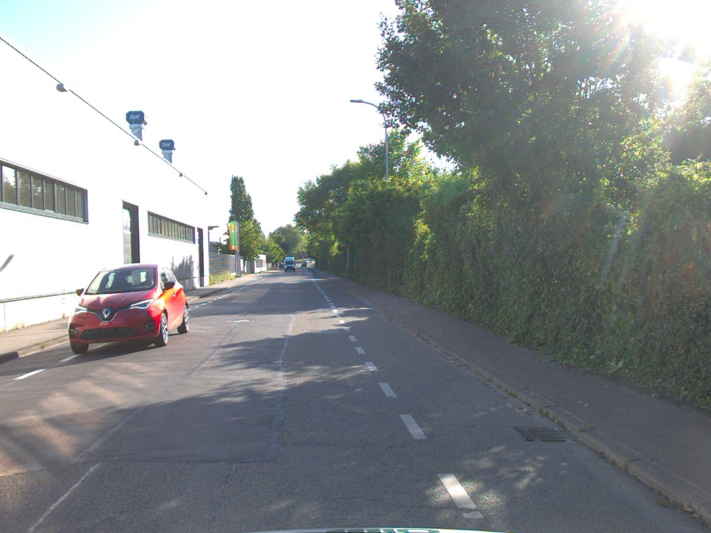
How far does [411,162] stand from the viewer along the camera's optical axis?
36923 millimetres

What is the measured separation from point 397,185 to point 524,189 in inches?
785

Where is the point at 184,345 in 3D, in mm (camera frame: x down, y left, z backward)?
(1430, 3227, -13502)

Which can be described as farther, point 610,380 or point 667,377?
point 610,380

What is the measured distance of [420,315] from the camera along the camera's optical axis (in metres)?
19.8

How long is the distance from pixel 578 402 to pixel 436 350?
543 centimetres

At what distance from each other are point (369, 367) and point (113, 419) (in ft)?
14.7

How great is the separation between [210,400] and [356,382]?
219cm

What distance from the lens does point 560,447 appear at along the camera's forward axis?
20.7 feet

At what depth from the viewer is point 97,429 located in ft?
21.7

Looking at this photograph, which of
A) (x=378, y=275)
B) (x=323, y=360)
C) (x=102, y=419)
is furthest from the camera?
(x=378, y=275)

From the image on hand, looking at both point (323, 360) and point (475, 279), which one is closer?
point (323, 360)

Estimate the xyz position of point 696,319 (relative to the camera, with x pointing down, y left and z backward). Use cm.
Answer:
(55, -370, -785)

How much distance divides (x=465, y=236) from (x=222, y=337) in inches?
249

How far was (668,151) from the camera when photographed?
1580 cm

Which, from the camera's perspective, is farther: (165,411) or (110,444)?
(165,411)

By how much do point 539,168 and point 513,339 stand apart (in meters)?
3.05

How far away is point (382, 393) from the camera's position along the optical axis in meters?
8.52

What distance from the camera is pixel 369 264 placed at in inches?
1703

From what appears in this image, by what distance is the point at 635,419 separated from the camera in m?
6.85

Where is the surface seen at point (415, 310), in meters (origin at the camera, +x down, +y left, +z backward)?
(1.25, -1.80, -21.40)

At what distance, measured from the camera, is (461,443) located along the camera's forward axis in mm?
6248

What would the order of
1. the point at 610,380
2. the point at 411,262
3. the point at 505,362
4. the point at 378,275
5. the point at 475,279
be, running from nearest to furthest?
1. the point at 610,380
2. the point at 505,362
3. the point at 475,279
4. the point at 411,262
5. the point at 378,275
